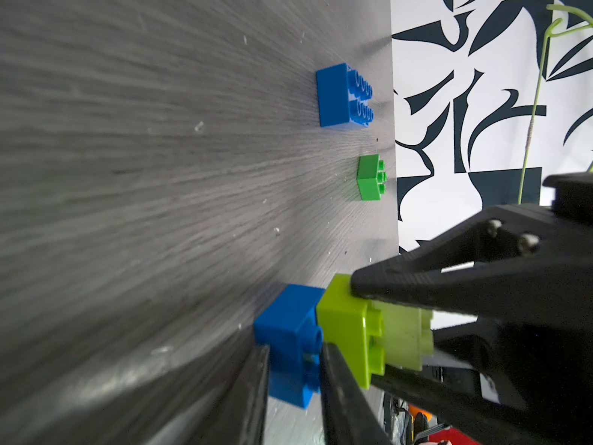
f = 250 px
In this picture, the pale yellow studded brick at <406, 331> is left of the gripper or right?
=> right
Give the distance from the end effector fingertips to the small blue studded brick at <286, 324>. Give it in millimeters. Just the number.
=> 22
